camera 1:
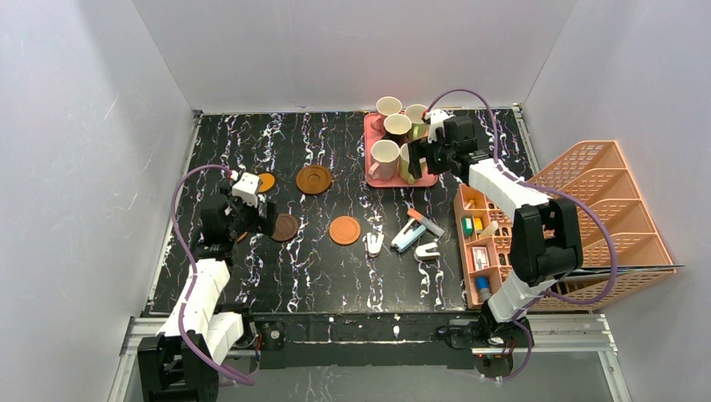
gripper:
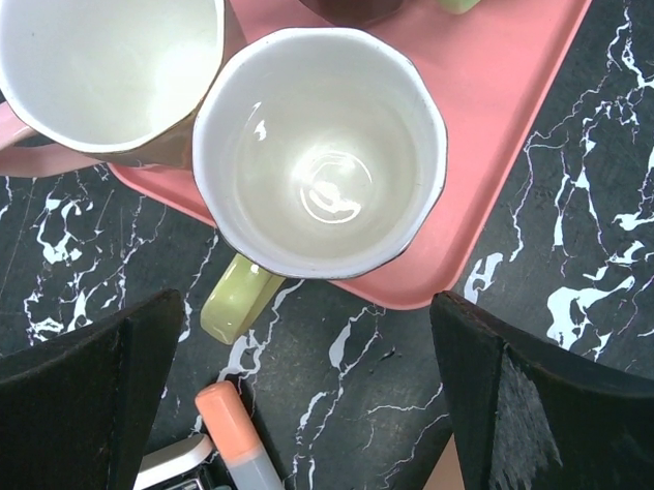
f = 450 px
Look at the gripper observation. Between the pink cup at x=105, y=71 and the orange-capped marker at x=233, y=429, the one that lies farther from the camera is the orange-capped marker.
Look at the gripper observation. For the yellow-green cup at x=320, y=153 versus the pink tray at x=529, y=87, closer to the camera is the yellow-green cup.
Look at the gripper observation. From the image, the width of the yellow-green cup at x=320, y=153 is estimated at 7.9 cm.
